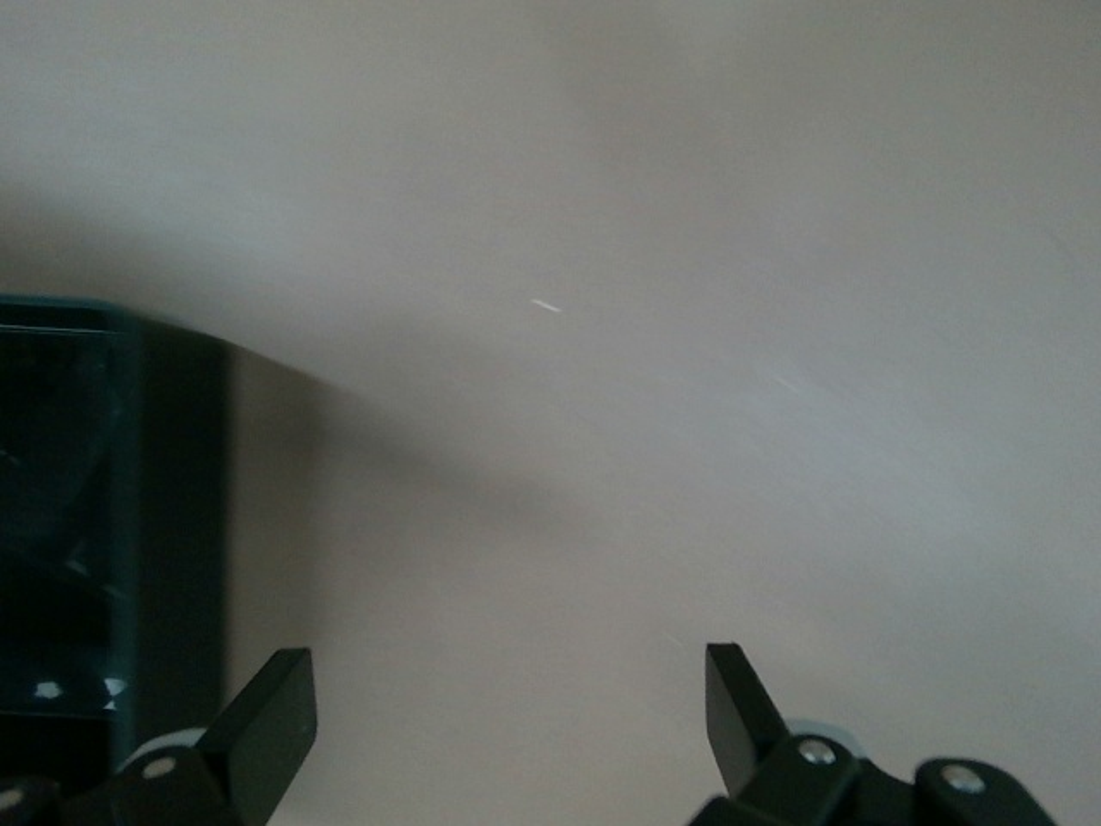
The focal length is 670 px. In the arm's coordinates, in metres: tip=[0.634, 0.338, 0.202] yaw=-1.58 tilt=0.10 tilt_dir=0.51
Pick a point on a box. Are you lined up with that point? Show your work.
Box: at (88, 515)
Going straight down, the gripper lands at: (549, 512)
Offset right in the image: about -0.246 m
Offset up in the image: about 0.004 m
Image right, in the arm's axes = (cos(yaw), sin(yaw)) = (cos(-1.58), sin(-1.58)) = (-0.009, -1.000)
Image up, in the arm's axes = (-sin(yaw), cos(yaw)) = (1.000, -0.009)
Move = offset right * image right + offset up * image up = -0.246 * (-0.009, -1.000) + 0.004 * (1.000, -0.009) = (0.006, 0.246) m
Goal = tip + move = (0.634, 0.338) + (0.006, 0.246) = (0.640, 0.584) m
Length of the move = sqrt(0.006^2 + 0.246^2) = 0.246 m
Lined up (within 0.02 m)? 0.246 >= 0.02, so no
